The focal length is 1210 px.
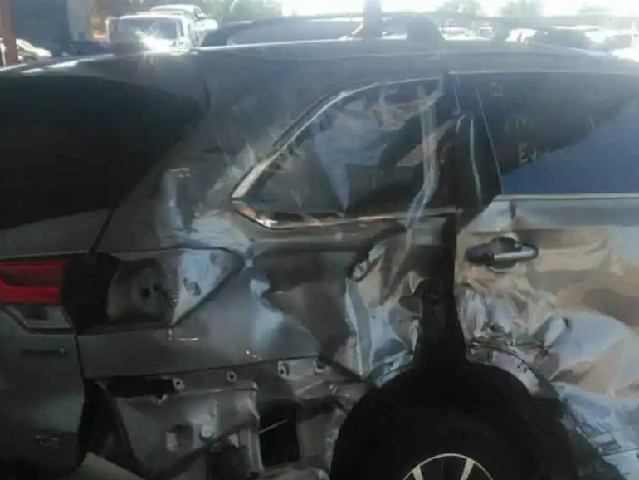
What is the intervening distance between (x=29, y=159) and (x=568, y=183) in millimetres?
1745

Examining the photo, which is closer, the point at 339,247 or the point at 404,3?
the point at 339,247

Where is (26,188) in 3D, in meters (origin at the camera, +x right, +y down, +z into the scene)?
(-0.80, -0.14, 3.42)

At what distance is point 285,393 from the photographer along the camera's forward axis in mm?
3287

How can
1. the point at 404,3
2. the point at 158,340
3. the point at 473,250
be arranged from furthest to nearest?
1. the point at 404,3
2. the point at 473,250
3. the point at 158,340

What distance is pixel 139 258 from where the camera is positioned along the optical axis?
314cm

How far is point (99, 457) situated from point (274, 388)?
492mm

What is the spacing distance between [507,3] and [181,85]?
30672mm

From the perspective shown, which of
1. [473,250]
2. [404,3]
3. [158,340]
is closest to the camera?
[158,340]

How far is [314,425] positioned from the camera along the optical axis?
11.0 feet

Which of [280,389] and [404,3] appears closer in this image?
[280,389]

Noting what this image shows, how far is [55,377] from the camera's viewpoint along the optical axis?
10.3 ft

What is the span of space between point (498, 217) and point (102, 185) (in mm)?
1240

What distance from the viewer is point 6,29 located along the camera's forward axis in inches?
636

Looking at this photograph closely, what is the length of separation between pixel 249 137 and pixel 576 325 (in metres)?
1.29

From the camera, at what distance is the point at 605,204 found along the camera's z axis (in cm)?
408

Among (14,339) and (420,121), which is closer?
(14,339)

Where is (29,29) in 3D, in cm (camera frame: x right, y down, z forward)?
(-973, -703, 4280)

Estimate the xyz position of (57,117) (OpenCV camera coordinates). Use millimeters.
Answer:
(-728, -337, 3515)

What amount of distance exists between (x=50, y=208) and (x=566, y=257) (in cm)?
163

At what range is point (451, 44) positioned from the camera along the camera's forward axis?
13.4ft

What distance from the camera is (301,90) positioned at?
354 centimetres

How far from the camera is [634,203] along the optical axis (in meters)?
4.16
